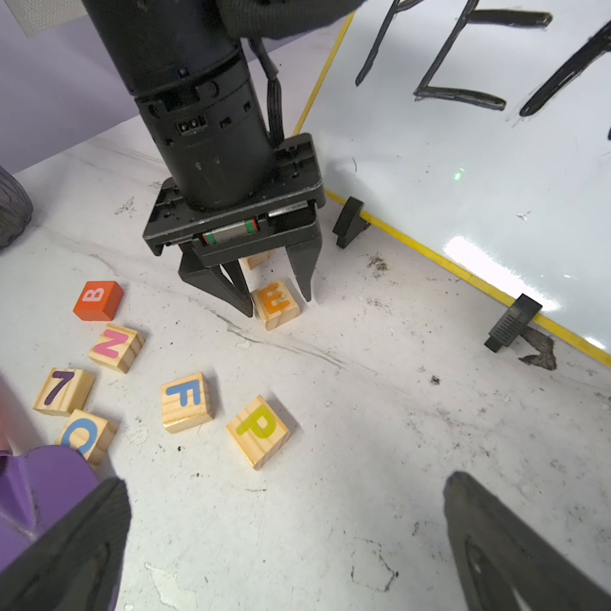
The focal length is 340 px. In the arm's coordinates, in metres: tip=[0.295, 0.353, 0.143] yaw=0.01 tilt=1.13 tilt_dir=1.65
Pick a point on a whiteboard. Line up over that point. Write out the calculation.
Whiteboard: pixel (512, 192)
Going straight down, the gripper lands at: (310, 539)
Error right in the picture ≈ 0.144 m
Error up in the picture ≈ 0.174 m
Picture right, in the arm's axes = (cos(yaw), sin(yaw)) = (cos(0.01), sin(0.01)) = (1.000, 0.010)
Picture up, in the arm's axes = (-sin(yaw), cos(yaw)) = (-0.010, 1.000)
Move = error right × picture right + error up × picture up = 0.144 × (1.000, 0.010) + 0.174 × (-0.010, 1.000) = (0.142, 0.175) m
Target = tip + move = (0.295, 0.353) + (0.142, 0.175) = (0.437, 0.528) m
Length of the move = √(0.142² + 0.175²) = 0.225 m
Lined up before the move (within 0.02 m)? 0.225 ≥ 0.02, so no
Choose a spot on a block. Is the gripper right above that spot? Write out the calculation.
Block: pixel (257, 431)
Going straight down, the gripper lands at: (310, 539)
Error right in the picture ≈ -0.030 m
Error up in the picture ≈ 0.052 m
Picture right, in the arm's axes = (cos(yaw), sin(yaw)) = (cos(0.01), sin(0.01)) = (1.000, 0.010)
Picture up, in the arm's axes = (-sin(yaw), cos(yaw)) = (-0.010, 1.000)
Move = error right × picture right + error up × picture up = -0.030 × (1.000, 0.010) + 0.052 × (-0.010, 1.000) = (-0.031, 0.052) m
Target = tip + move = (0.295, 0.353) + (-0.031, 0.052) = (0.264, 0.405) m
Length of the move = √((-0.031)² + 0.052²) = 0.061 m
Lined up (within 0.02 m)? 0.061 ≥ 0.02, so no
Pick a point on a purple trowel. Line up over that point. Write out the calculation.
Purple trowel: pixel (37, 484)
Going straight down, the gripper lands at: (310, 539)
Error right in the picture ≈ -0.163 m
Error up in the picture ≈ 0.024 m
Picture right, in the arm's axes = (cos(yaw), sin(yaw)) = (cos(0.01), sin(0.01)) = (1.000, 0.010)
Picture up, in the arm's axes = (-sin(yaw), cos(yaw)) = (-0.010, 1.000)
Move = error right × picture right + error up × picture up = -0.163 × (1.000, 0.010) + 0.024 × (-0.010, 1.000) = (-0.163, 0.022) m
Target = tip + move = (0.295, 0.353) + (-0.163, 0.022) = (0.132, 0.375) m
Length of the move = √((-0.163)² + 0.022²) = 0.164 m
Lined up before the move (within 0.02 m)? 0.164 ≥ 0.02, so no
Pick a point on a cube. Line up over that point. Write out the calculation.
Cube: pixel (64, 393)
Going straight down, the gripper lands at: (310, 539)
Error right in the picture ≈ -0.175 m
Error up in the picture ≈ 0.082 m
Picture right, in the arm's axes = (cos(yaw), sin(yaw)) = (cos(0.01), sin(0.01)) = (1.000, 0.010)
Picture up, in the arm's axes = (-sin(yaw), cos(yaw)) = (-0.010, 1.000)
Move = error right × picture right + error up × picture up = -0.175 × (1.000, 0.010) + 0.082 × (-0.010, 1.000) = (-0.176, 0.080) m
Target = tip + move = (0.295, 0.353) + (-0.176, 0.080) = (0.119, 0.433) m
Length of the move = √((-0.176)² + 0.080²) = 0.193 m
Lined up before the move (within 0.02 m)? 0.193 ≥ 0.02, so no
